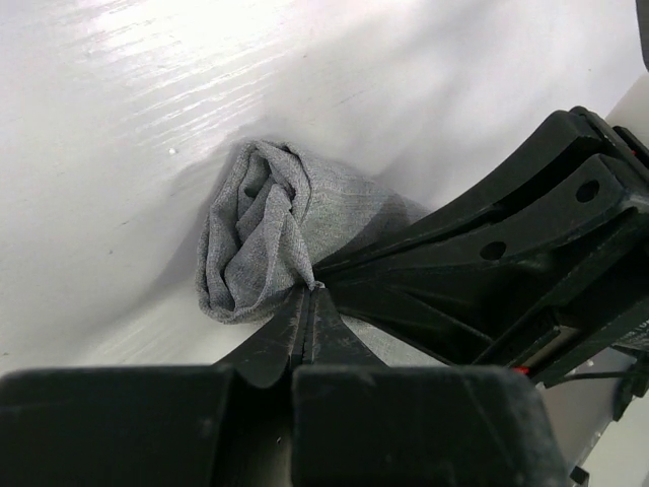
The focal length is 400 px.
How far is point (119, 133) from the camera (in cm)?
13.0
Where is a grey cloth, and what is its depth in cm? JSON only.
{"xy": [289, 208], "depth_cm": 14.5}
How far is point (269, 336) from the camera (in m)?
0.095
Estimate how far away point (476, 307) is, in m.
0.167
